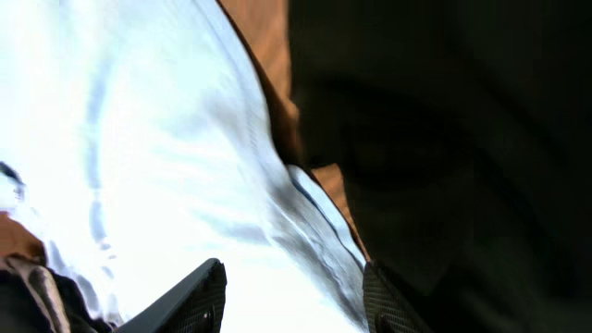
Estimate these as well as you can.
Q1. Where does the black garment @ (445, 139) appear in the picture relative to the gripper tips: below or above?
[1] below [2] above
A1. 2

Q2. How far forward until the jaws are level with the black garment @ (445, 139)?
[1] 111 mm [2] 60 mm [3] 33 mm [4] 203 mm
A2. 3

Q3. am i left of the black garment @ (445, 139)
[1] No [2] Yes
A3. 2

